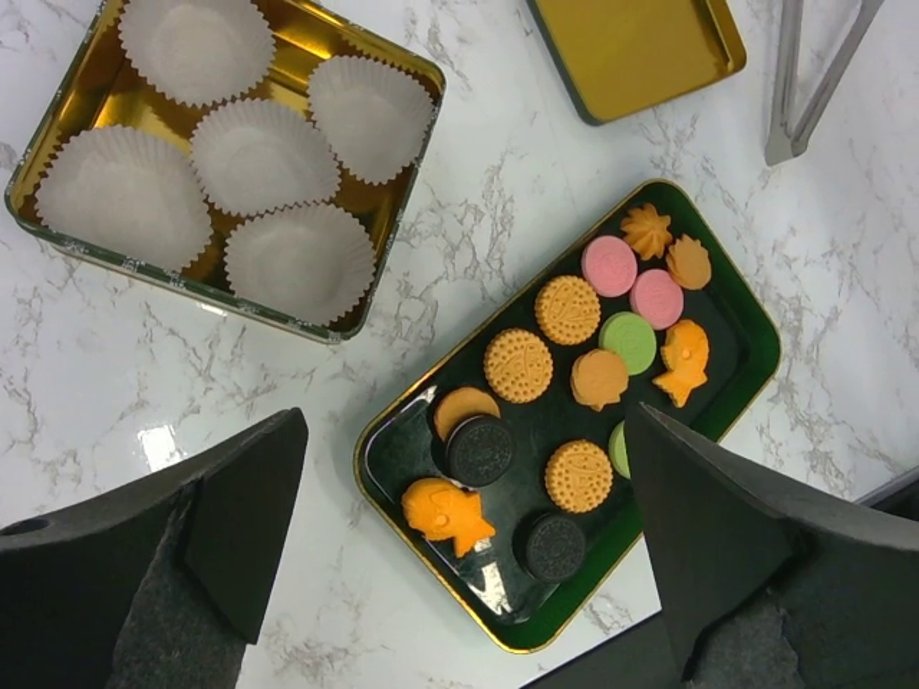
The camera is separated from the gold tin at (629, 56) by 0.440m.
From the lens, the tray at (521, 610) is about 0.370m away.
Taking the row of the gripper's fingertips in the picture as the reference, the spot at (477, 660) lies below it.
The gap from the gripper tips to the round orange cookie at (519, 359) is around 0.224m.
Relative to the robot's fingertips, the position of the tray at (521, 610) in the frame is lower.
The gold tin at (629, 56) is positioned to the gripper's right.
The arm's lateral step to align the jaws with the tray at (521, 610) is 0.037m to the right.
